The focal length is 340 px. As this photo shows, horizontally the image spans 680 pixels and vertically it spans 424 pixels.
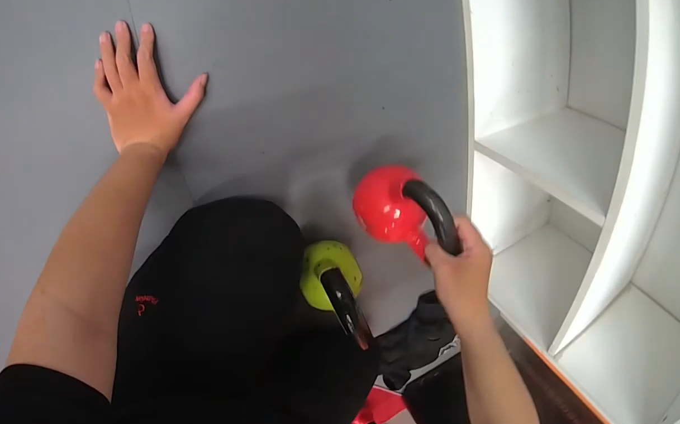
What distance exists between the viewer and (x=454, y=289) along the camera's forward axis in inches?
14.87

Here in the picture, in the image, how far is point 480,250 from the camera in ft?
1.237

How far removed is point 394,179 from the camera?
1.482ft

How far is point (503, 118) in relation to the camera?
0.581 m

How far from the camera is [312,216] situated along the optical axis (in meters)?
0.551

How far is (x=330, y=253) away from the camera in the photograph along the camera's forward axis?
523mm

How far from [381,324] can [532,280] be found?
15.46 inches

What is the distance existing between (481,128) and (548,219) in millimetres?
469

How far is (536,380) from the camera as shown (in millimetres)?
1074

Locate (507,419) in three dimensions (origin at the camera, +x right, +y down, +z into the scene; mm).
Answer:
(193, 255, 319)

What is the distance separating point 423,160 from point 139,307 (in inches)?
19.08

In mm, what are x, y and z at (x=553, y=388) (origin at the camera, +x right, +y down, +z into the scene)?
(821, 727, 1027)

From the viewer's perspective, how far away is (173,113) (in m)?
0.368

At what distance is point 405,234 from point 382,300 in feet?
1.090

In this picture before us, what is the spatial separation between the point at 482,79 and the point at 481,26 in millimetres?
95

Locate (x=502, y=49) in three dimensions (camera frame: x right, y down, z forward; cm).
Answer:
(29.1, -28.2, 51.1)

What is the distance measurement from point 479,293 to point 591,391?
394mm

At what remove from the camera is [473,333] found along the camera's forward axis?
360mm
